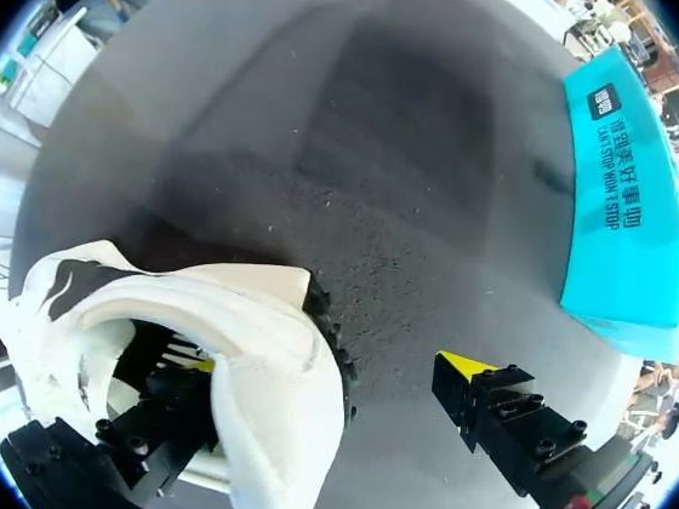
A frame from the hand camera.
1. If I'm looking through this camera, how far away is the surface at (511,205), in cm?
~17.5 centimeters
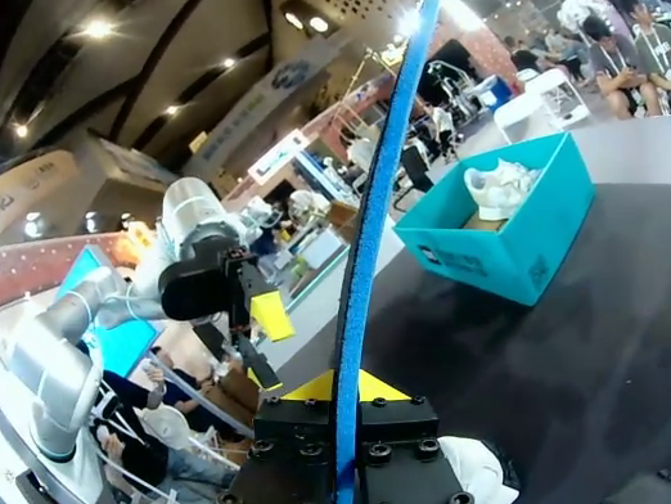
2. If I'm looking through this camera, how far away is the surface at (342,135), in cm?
~647.1 centimeters
